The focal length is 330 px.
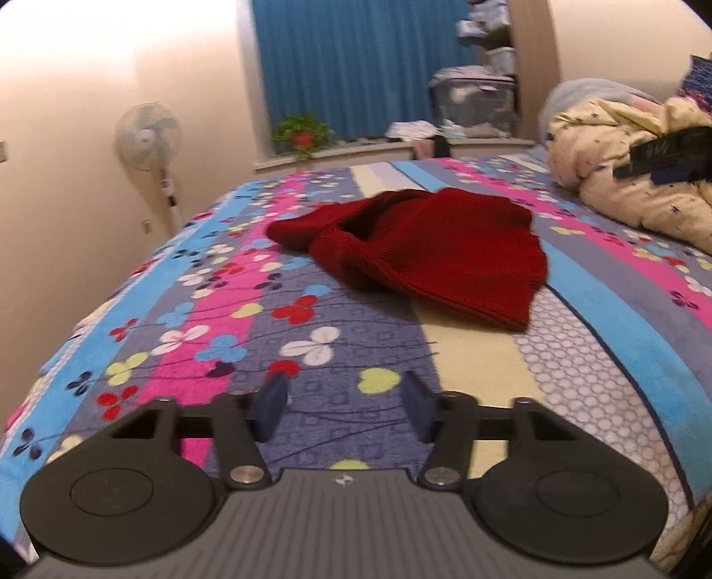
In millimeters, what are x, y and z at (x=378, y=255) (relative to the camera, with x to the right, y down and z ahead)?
(47, -60, 470)

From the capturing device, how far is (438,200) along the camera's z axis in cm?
55.9

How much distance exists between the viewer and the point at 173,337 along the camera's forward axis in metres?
0.42

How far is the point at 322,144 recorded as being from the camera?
2211 mm

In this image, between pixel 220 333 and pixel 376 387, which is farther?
pixel 220 333

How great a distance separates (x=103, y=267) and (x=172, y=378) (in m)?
1.61

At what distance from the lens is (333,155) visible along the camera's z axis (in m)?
2.05

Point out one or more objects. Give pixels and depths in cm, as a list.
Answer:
- flowered bed [249, 321]: 44.2 cm
- red knit [436, 254]: 48.4 cm

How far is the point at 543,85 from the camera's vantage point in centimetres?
171.6

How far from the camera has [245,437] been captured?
0.07m

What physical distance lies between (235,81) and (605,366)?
2.32m

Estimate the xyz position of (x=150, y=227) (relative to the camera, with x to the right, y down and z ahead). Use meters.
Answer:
(-1.328, -0.476, 1.936)

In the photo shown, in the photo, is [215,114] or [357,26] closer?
[215,114]

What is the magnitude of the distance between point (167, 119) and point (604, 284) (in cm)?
212.1

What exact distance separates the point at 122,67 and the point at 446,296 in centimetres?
245.3

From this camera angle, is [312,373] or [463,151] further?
[463,151]

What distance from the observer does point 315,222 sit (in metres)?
0.61

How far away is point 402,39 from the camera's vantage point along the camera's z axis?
2.10 metres
